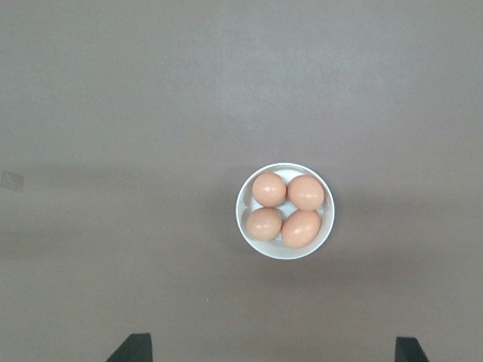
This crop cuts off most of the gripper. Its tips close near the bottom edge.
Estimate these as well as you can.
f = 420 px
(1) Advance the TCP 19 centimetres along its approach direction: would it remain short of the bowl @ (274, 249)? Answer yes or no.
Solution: yes
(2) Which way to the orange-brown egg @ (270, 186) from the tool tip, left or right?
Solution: It's left for the orange-brown egg @ (270, 186).
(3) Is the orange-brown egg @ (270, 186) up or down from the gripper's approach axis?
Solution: Go up.
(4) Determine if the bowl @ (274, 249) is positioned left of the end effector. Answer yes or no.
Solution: yes
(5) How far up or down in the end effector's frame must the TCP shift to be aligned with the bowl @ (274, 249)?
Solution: You'd move 4.6 centimetres down.
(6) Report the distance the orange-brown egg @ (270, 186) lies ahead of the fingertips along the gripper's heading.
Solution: About 33.3 centimetres.
